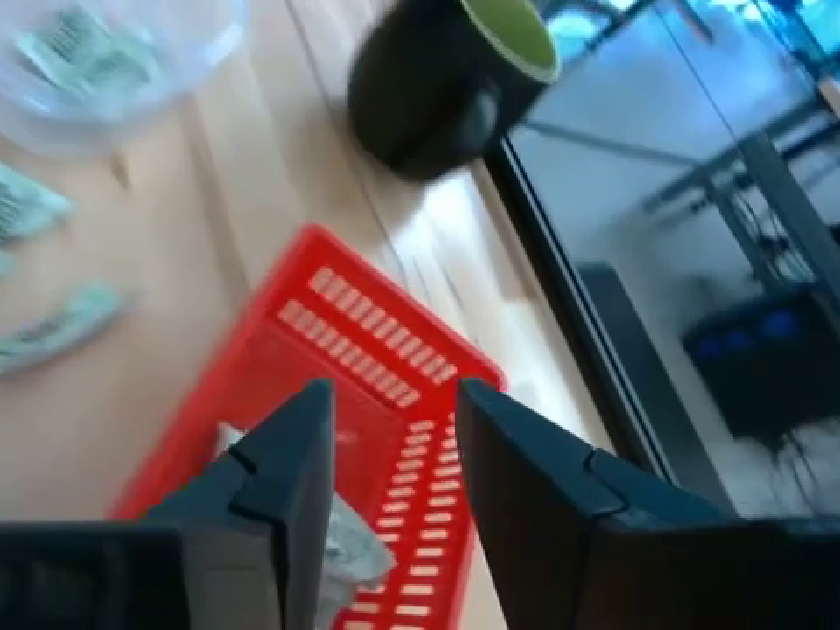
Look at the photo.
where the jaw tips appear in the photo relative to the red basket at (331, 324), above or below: below
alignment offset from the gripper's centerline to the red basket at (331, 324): left 2.1 centimeters and down 3.9 centimeters
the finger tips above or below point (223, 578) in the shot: above
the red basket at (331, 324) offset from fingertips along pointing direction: 14.0 centimeters
